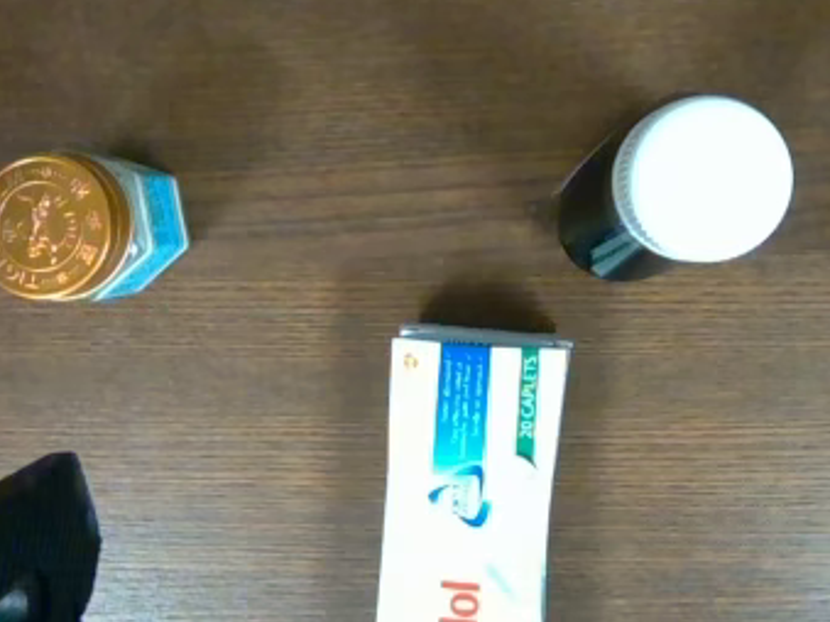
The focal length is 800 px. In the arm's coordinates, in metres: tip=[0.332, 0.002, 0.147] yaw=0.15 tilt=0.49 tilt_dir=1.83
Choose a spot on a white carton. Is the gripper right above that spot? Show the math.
White carton: pixel (473, 393)
Where the gripper would land: (506, 347)
Offset right in the image ≈ -0.009 m
Offset up in the image ≈ -0.013 m
Image right, in the arm's axes = (cos(yaw), sin(yaw)) = (cos(0.15), sin(0.15)) = (0.989, 0.149)
Image up, in the arm's axes = (-sin(yaw), cos(yaw)) = (-0.149, 0.989)
Move = offset right × image right + offset up × image up = -0.009 × (0.989, 0.149) + (-0.013) × (-0.149, 0.989) = (-0.007, -0.014) m
Target = tip + move = (0.332, 0.002) + (-0.007, -0.014) = (0.325, -0.012) m
Distance to move = √((-0.007)² + (-0.014)²) = 0.016 m
Lined up (within 0.02 m)? 0.016 < 0.02, so yes
